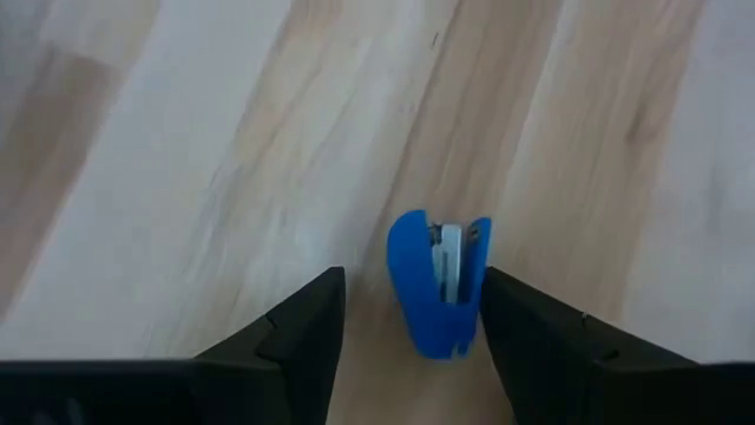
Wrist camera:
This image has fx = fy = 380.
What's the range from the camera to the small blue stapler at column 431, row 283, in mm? 99 mm, roughly.
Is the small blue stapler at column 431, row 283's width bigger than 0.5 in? Yes.
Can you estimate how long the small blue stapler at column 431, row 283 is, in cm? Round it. Probably 3 cm.
